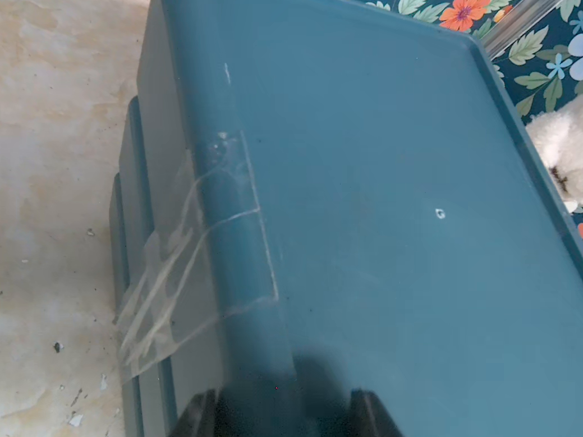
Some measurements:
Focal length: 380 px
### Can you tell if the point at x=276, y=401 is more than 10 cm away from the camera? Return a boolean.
False

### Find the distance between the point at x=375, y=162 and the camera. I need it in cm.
15 cm.

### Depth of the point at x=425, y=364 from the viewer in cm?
12 cm.

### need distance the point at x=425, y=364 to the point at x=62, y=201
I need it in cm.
28 cm.

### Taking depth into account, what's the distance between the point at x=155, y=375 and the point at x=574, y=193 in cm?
50 cm.

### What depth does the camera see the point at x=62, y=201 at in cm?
29 cm.

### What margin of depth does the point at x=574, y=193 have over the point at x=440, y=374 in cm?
32 cm.

